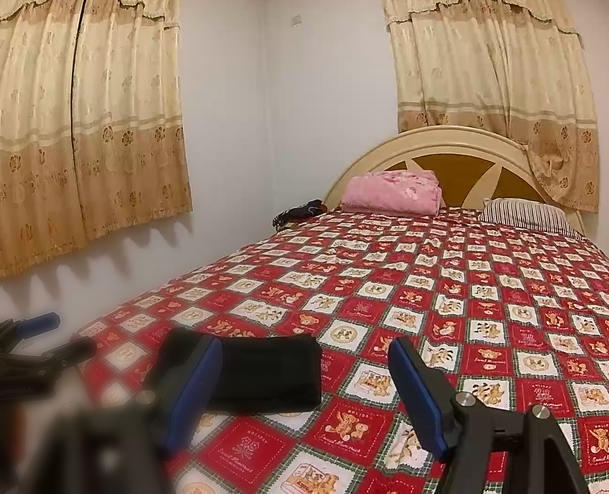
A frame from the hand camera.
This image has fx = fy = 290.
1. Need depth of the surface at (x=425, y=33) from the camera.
55.3 inches
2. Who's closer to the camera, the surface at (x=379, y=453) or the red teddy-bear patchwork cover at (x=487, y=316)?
the surface at (x=379, y=453)
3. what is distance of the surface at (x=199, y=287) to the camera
30.3 inches
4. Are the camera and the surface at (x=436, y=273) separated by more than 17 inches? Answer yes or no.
yes
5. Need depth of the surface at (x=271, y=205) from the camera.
95.9 inches
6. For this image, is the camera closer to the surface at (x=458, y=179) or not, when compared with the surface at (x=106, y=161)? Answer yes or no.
no
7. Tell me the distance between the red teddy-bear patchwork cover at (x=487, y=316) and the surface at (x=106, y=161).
62.8 inches
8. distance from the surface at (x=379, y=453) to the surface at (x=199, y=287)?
25.7 inches
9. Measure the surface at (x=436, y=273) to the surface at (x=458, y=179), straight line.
46.7 inches
